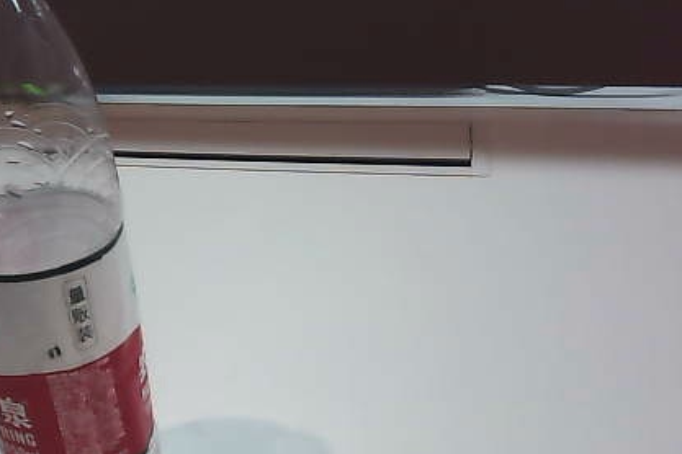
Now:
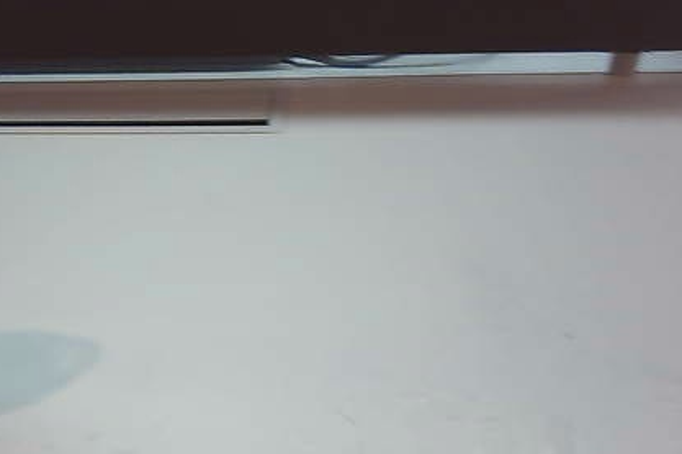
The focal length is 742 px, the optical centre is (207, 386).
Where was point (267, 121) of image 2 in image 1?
[470, 161]
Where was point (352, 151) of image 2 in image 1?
[581, 202]
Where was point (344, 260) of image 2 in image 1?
[598, 350]
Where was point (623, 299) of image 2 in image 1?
out of view
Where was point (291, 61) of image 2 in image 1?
[489, 87]
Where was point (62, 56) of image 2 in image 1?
[245, 81]
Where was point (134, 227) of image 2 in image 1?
[345, 292]
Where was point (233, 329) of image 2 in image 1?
[479, 434]
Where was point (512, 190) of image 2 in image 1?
out of view
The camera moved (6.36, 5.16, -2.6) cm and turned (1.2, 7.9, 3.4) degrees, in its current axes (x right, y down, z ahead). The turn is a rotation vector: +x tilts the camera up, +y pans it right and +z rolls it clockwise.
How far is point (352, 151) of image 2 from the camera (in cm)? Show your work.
Match in image 1: (581, 202)
Lens distortion: small
Corrected for the turn = (581, 202) rotated by (-1.2, -7.9, -3.4) degrees = (449, 211)
Parallax in x = 449 - 352 = 97 px
Pixels from centre = 449 - 207 = 242 px
Depth = (focal length * move right - pixels from centre * move ahead) / parallax = (742 * 6.36 - 242 * (-2.6)) / 97 = (4719.12 - (-629.2)) / 97 = 5348.32 / 97 = 55.1 cm
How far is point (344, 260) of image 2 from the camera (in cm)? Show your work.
Match in image 1: (598, 350)
Lens distortion: small
Corrected for the turn = (598, 350) rotated by (-1.2, -7.9, -3.4) degrees = (473, 348)
Parallax in x = 473 - 344 = 129 px
Pixels from centre = 473 - 207 = 266 px
Depth = (focal length * move right - pixels from centre * move ahead) / parallax = (742 * 6.36 - 266 * (-2.6)) / 129 = (4719.12 - (-691.6)) / 129 = 5410.72 / 129 = 41.9 cm
